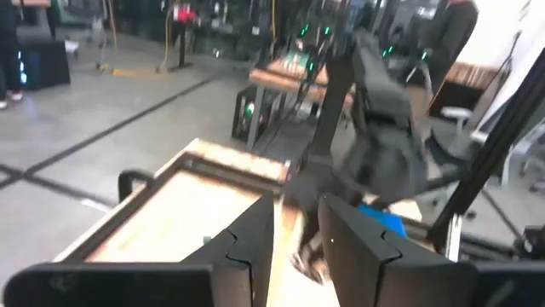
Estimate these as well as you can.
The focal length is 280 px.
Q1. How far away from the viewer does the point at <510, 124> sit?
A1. 0.55 metres

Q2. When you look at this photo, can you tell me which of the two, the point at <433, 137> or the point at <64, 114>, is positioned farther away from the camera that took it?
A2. the point at <64, 114>

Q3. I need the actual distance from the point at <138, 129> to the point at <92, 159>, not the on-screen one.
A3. 0.66 metres

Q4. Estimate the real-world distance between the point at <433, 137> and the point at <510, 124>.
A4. 2.01 metres

